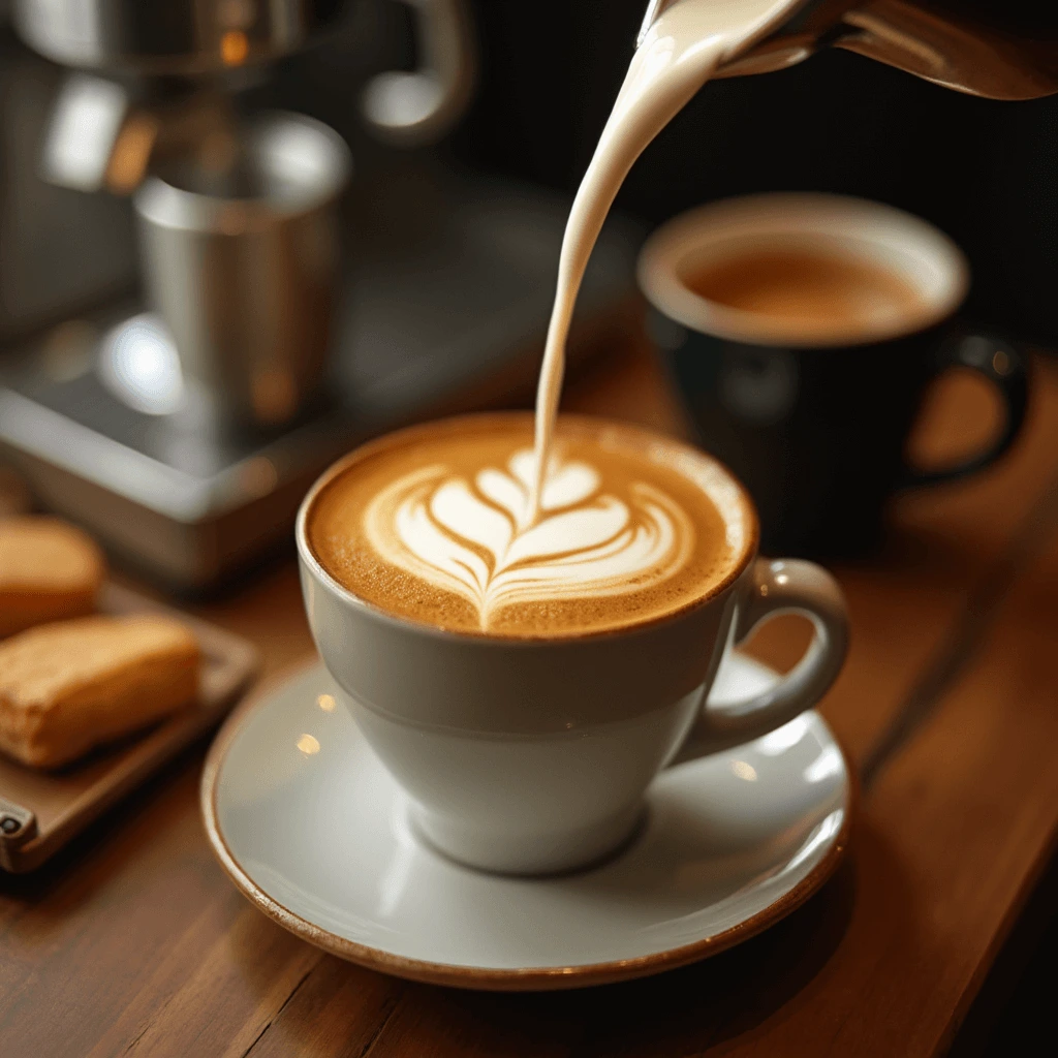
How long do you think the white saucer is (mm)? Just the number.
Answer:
142
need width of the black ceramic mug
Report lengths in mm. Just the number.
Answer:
94
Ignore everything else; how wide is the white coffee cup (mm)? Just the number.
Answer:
104
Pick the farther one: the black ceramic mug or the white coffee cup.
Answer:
black ceramic mug
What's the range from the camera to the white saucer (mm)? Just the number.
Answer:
433
